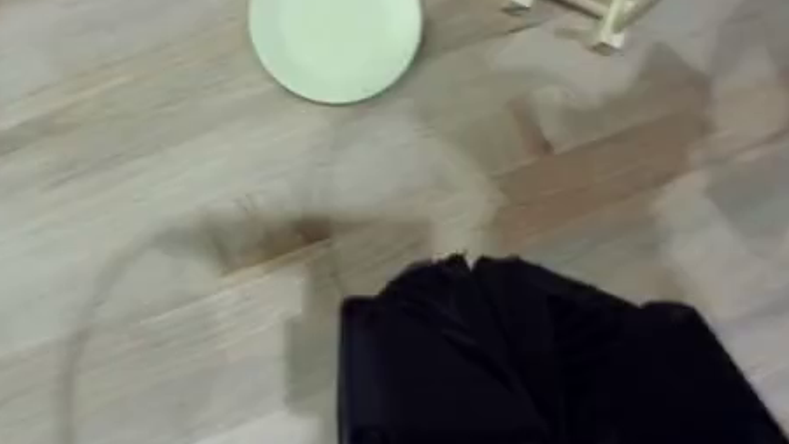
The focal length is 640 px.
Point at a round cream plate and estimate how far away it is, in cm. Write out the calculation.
Location: (335, 18)
Opposite edges: (249, 20), (421, 20)
Span in the image = 421 - 249 = 172 px
Physical span: about 11.5 cm
Distance from the camera = focal length * physical span / span in the image = 640 * 11.5 / 172 = 42.8 cm
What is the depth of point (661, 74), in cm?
44.6
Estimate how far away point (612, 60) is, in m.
0.445
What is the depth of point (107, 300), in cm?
40.4
